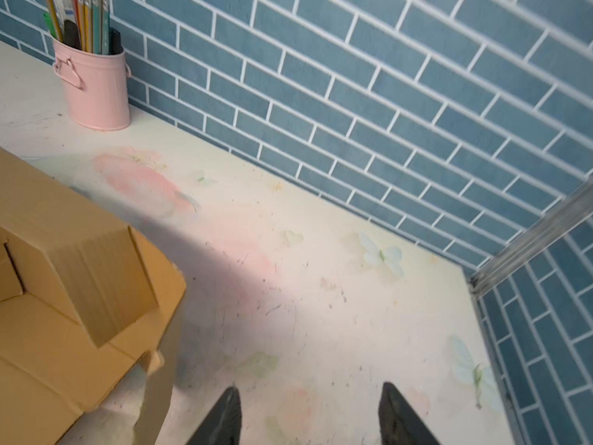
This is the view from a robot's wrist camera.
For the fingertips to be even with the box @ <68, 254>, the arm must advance 6 cm.
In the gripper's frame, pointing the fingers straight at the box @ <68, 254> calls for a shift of 12 cm left and 2 cm up.
